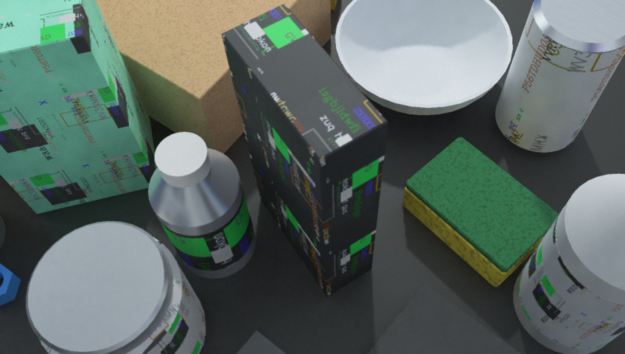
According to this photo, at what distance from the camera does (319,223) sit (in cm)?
33.5

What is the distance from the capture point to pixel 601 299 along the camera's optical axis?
1.061 feet

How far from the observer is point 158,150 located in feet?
1.16

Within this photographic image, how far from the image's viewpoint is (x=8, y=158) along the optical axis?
1.341 ft

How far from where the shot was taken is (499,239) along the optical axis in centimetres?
41.0

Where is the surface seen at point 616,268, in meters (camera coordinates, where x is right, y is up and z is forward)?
(0.150, -0.045, 0.304)

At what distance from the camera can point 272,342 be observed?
0.41 metres

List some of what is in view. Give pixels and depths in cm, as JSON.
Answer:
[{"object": "sponge", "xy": [478, 210], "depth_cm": 42.2}, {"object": "box", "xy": [309, 144], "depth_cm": 27.9}]

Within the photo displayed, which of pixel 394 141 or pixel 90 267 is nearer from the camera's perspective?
pixel 90 267

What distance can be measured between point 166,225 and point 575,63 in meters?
0.28

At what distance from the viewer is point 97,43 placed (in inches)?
14.65

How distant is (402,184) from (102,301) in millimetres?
239

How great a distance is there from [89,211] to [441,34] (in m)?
0.33

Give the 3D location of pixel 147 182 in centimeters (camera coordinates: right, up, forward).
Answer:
(-12.7, -0.4, 47.3)

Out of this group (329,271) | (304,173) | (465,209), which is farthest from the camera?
(465,209)

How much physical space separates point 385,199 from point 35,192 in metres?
0.26

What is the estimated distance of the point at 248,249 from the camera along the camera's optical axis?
0.44m

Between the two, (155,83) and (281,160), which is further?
(155,83)
